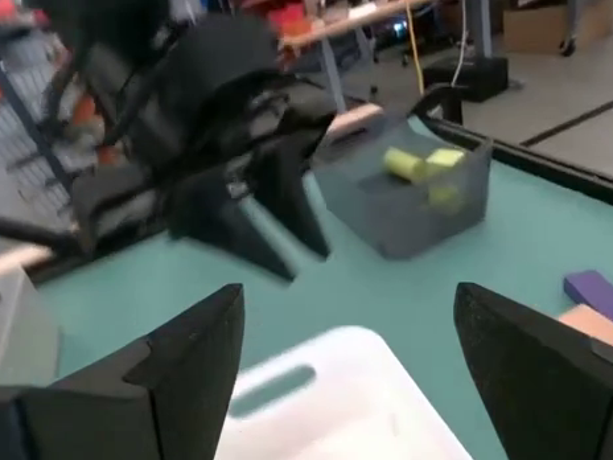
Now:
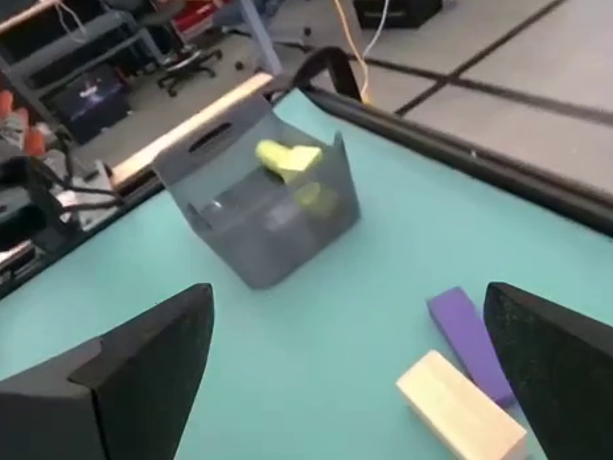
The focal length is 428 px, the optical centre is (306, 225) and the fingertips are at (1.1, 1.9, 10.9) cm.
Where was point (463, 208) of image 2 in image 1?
[584, 218]
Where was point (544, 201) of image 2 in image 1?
out of view
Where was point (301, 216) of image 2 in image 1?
[429, 210]
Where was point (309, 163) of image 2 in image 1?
[456, 161]
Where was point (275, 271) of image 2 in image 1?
[406, 249]
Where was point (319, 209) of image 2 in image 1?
[450, 205]
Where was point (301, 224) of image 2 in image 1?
[429, 216]
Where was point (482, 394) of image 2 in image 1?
out of view
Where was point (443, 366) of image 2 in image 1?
[595, 317]
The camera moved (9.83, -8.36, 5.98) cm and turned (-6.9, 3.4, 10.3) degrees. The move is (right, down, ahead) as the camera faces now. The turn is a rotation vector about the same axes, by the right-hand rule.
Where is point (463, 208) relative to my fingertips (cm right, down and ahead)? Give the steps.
Match in image 1: (584, 218)
Lens distortion: small
Corrected for the turn = (584, 218) rotated by (6.9, -3.4, -10.3) degrees = (543, 121)
Shift in y = 121 - 208 = -87 px
Pixels from centre = 121 - 225 = -104 px
Depth = (focal length * move down - pixels from centre * move ahead) / shift = (428 * (-8.36) - (-104) * 5.98) / (-87) = (-3578.08 - (-621.92)) / (-87) = -2956.16 / (-87) = 34.0 cm
Right of the camera = (x - centre x) * depth / focal length = (463 - 306) * 34.0 / 428 = 12.5 cm
Down from the camera = (y - centre y) * depth / focal length = (208 - 225) * 34.0 / 428 = -1.4 cm
From the fingertips = (right, down, depth) - fingertips = (12.5, -1.4, 34.0) - (1.1, 1.9, 10.9) = (11.4, -3.3, 23.1) cm
Is that point where the fingertips would close? no
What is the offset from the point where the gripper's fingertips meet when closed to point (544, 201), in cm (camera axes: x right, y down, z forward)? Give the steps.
Match in image 1: out of view, so can't triangulate
Estimated depth ≈ 30.4 cm
Right of the camera ≈ 17.1 cm
Down from the camera ≈ -1.7 cm
From the fingertips = (right, down, depth) - fingertips = (17.1, -1.7, 30.4) - (1.1, 1.9, 10.9) = (16.0, -3.6, 19.5) cm
Is that point where the fingertips would close? no
